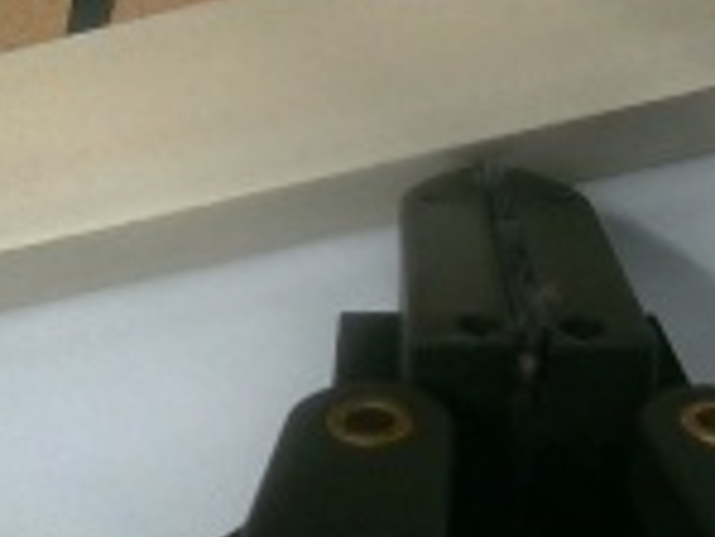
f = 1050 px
Input: Let me know the depth of point (218,520).
[A] 0.043 metres [B] 0.139 metres [C] 0.077 metres
Output: [B] 0.139 metres
Input: If you measured from the camera, would point (2,160) or point (419,409) be closer?
[A] point (419,409) [B] point (2,160)
Output: [A] point (419,409)
Input: Looking at this photo, is point (491,218) farther from the camera than point (247,103)?
[A] No [B] Yes
Output: [A] No
Input: How much farther than point (621,333) is point (237,194) from the camera?
[A] 0.034 metres [B] 0.008 metres [C] 0.017 metres
Output: [A] 0.034 metres
